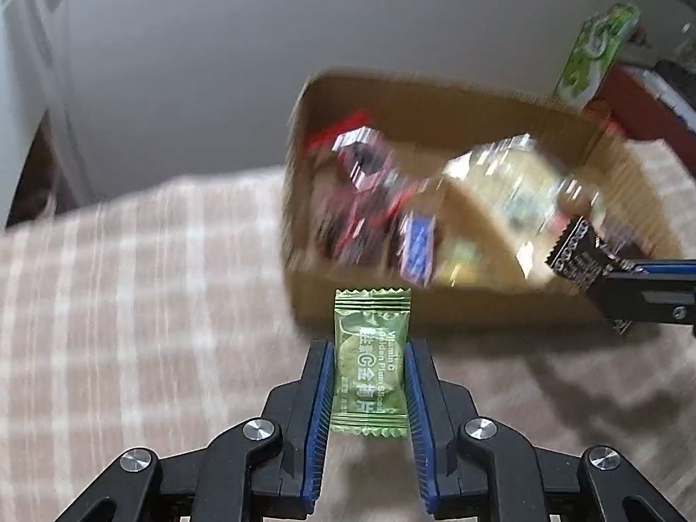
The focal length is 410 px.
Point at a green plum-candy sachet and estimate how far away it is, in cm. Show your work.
Position in the image: (371, 356)
Edges: (368, 436), (371, 290)
Apparent size = sqrt((371 - 368)**2 + (436 - 290)**2) = 146 px
True size ~ 4.6 cm
Depth = focal length * true size / apparent size = 410 * 4.6 / 146 = 12.9 cm
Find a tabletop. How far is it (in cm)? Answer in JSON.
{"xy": [79, 283], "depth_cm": 21.4}
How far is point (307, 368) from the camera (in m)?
0.106
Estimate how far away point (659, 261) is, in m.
0.136
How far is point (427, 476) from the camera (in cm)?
7.1
